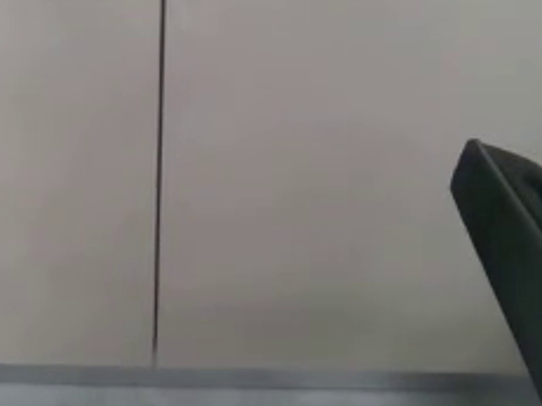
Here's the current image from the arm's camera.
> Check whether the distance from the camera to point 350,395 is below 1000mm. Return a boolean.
True
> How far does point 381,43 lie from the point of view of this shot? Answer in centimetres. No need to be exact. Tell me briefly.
Measured from the camera, point 381,43 is 48cm away.
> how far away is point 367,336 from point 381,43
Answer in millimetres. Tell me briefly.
The real-world distance between point 381,43 and point 367,336 is approximately 295mm.
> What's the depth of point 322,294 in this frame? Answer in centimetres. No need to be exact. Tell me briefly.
The range from the camera to point 322,294 is 64cm.
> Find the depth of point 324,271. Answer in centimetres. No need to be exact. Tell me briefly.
In this image, the depth of point 324,271 is roughly 62cm.
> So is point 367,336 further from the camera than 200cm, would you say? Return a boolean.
False
